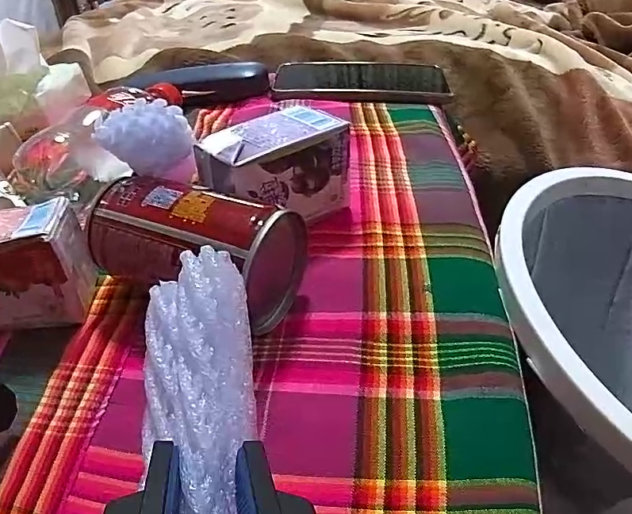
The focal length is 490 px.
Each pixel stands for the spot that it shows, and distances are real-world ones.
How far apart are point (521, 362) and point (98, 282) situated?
20.0 centimetres

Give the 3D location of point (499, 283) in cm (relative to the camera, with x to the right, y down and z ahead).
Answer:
(8.6, 0.9, 21.6)

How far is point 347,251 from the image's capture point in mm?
234

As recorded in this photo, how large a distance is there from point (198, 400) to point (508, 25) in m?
0.842

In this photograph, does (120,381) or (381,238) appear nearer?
(120,381)

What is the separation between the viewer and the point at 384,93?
39.7 centimetres

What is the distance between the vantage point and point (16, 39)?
37.2 centimetres

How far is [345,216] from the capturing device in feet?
0.846

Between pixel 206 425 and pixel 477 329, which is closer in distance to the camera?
pixel 206 425

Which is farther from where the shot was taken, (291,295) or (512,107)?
(512,107)

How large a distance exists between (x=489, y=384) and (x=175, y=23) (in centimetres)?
116.4

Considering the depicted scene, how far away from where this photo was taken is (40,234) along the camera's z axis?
0.174 metres

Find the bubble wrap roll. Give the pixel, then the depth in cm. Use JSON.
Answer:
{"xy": [201, 399], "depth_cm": 11.9}

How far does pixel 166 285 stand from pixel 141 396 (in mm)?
51

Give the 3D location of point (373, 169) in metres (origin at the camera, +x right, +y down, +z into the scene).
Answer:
(0.036, -0.054, 0.298)

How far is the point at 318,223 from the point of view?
253mm

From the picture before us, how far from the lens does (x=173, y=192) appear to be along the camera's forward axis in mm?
188

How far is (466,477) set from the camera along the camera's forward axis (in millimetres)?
141
